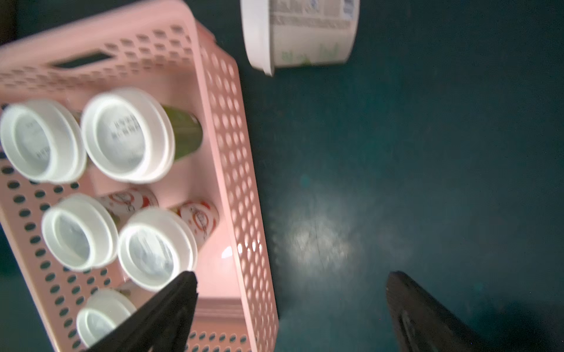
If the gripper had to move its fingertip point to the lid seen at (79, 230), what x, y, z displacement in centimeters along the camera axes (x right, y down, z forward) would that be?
(-20.6, 0.3, 9.9)
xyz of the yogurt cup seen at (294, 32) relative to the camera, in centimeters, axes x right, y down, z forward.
(0.5, -9.7, 14.7)
